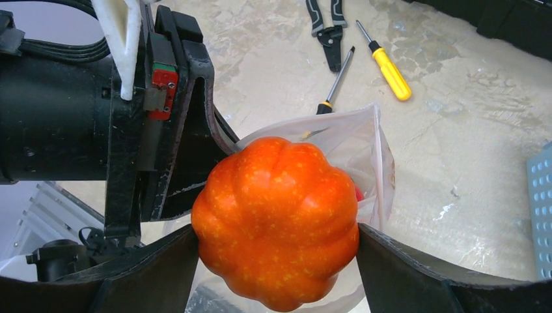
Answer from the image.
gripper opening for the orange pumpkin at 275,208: 7 centimetres.
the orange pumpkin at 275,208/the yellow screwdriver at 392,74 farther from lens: The yellow screwdriver.
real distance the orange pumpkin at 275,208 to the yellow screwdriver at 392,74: 34 centimetres.
